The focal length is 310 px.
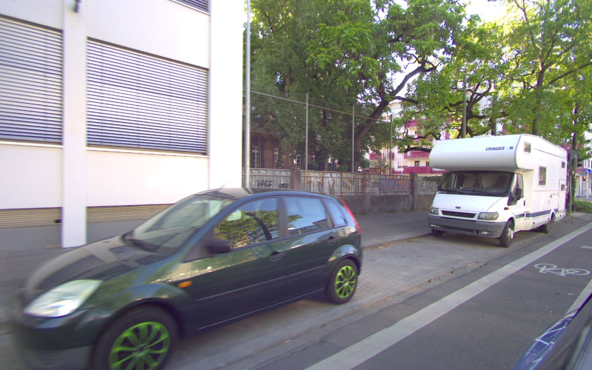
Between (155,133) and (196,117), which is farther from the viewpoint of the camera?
(196,117)

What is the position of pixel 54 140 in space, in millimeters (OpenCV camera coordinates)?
(-4943, -866, 6376)

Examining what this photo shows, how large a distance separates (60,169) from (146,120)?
204cm

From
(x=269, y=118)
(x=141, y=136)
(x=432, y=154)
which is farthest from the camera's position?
(x=269, y=118)

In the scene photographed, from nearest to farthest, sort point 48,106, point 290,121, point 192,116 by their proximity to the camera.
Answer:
point 48,106, point 192,116, point 290,121

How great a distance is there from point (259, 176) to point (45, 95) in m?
5.52

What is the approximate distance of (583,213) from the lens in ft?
54.5

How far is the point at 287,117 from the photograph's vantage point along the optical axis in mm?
11599

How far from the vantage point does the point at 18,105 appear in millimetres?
6024

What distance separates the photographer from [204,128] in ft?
27.8

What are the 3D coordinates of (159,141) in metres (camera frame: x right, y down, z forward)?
(-3.36, -1.04, 7.69)

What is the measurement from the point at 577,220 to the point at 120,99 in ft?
58.6

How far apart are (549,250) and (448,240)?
2.10m

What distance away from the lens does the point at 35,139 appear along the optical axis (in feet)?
20.2

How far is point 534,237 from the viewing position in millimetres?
9235

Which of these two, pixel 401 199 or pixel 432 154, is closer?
pixel 432 154

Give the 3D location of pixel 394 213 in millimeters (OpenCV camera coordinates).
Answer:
(4195, 1177, 13380)

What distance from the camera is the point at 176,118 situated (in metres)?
7.97

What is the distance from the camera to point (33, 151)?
20.0ft

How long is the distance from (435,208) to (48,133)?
369 inches

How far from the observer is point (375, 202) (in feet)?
44.8

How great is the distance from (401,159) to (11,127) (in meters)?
60.4

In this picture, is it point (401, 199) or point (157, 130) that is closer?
point (157, 130)
